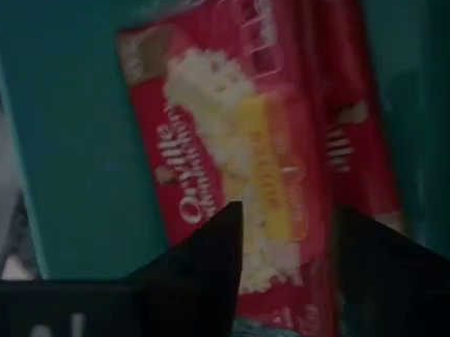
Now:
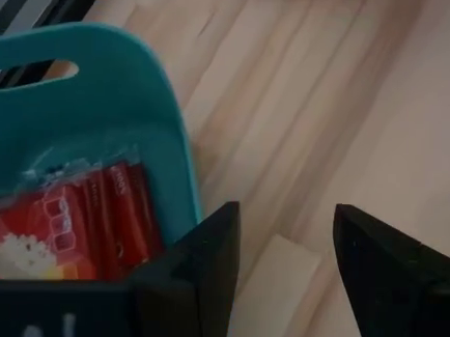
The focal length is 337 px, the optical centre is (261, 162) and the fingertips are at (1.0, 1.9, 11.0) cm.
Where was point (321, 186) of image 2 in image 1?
out of view
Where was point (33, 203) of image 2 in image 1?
[217, 2]
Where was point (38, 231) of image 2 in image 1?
[227, 45]
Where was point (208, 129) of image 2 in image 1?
out of view
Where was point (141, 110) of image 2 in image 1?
out of view
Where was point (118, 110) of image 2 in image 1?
out of view
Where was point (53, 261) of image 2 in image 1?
[249, 87]
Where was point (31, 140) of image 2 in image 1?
out of view
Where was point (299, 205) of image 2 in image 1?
out of view
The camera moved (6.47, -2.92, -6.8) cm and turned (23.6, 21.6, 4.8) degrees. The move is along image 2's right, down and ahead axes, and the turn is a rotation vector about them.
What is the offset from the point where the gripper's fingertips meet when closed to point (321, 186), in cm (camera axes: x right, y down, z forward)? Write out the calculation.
Same point in image 1: out of view, so can't triangulate
Depth ~ 26.9 cm
Right of the camera = (x - centre x) * depth / focal length = (321 - 261) * 26.9 / 337 = 4.8 cm
Down from the camera = (y - centre y) * depth / focal length = (186 - 162) * 26.9 / 337 = 1.9 cm
From the fingertips = (right, down, depth) - fingertips = (4.8, 1.9, 26.9) - (1.0, 1.9, 11.0) = (3.8, 0.0, 15.9) cm
Between the fingers? no
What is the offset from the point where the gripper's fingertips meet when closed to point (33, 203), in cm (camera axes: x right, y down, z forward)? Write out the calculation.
Same point in image 1: (217, 2)
Lens distortion: small
Corrected for the turn = (217, 2) rotated by (-23.6, -21.6, -4.8) degrees = (76, 152)
Parallax in y = 152 - 203 = -51 px
Pixels from centre = 152 - 162 = -10 px
Depth = (focal length * move down - pixels from centre * move ahead) / parallax = (337 * (-2.92) - (-10) * (-6.8)) / (-51) = (-984.04 - 68) / (-51) = -1052.04 / (-51) = 20.6 cm
Right of the camera ~ -14.1 cm
Down from the camera ~ 2.6 cm
From the fingertips = (right, down, depth) - fingertips = (-14.1, 2.6, 20.6) - (1.0, 1.9, 11.0) = (-15.1, 0.7, 9.6) cm
Between the fingers? no
